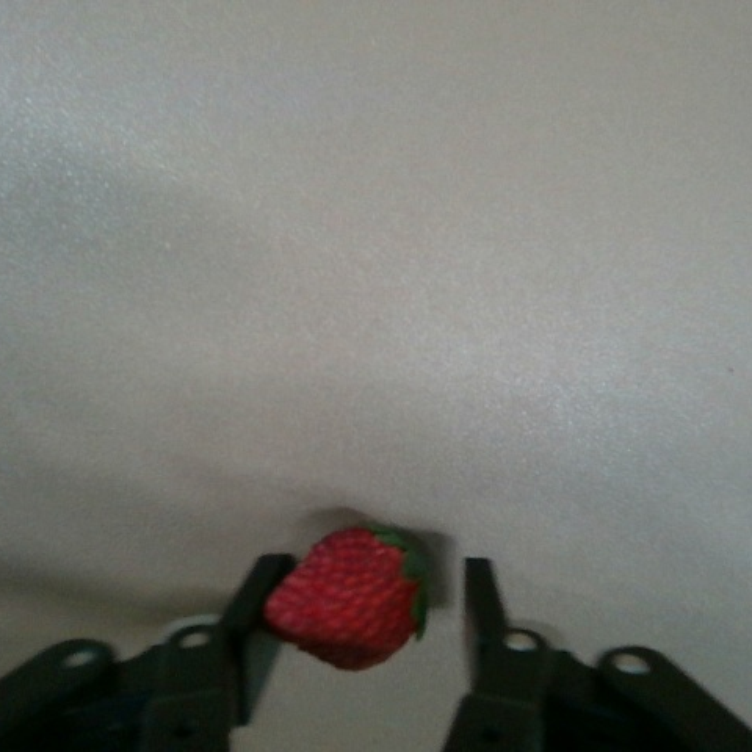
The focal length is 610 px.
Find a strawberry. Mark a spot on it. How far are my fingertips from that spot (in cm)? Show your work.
Where the fingertips would meet: at (375, 612), depth: about 16.4 cm
Strawberry: at (351, 596), depth: about 13.4 cm
Ahead = object depth - fingertip depth = 13.4 - 16.4 = -3.0 cm
Right of the fingertips: about -0.3 cm
Down from the fingertips: about -1.5 cm
Total distance = sqrt(ahead^2 + right^2 + down^2) = sqrt((-3.0)^2 + (-0.3)^2 + (-1.5)^2) = 3.4 cm
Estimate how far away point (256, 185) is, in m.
0.141
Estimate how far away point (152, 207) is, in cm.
13.7
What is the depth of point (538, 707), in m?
0.091
